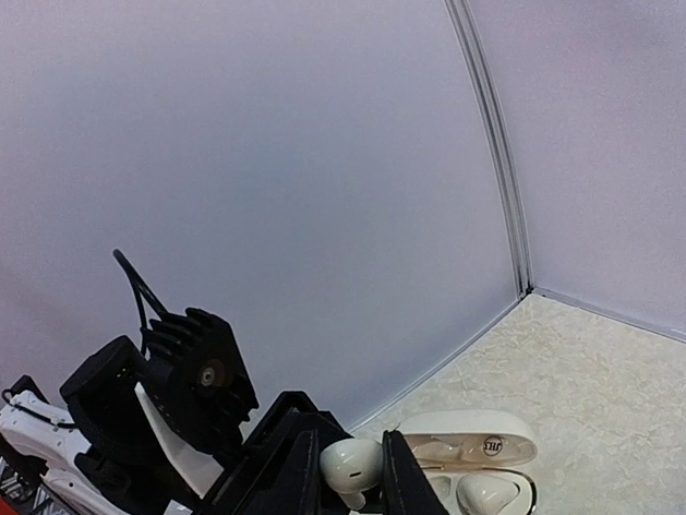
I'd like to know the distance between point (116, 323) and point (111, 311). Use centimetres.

1.8 centimetres

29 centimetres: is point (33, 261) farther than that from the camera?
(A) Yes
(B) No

A

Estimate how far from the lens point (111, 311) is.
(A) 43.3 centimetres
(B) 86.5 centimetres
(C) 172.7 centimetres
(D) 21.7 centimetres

A

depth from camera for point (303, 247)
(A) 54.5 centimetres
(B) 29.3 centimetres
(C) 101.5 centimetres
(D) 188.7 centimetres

A

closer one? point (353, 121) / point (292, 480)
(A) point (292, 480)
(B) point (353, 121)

A

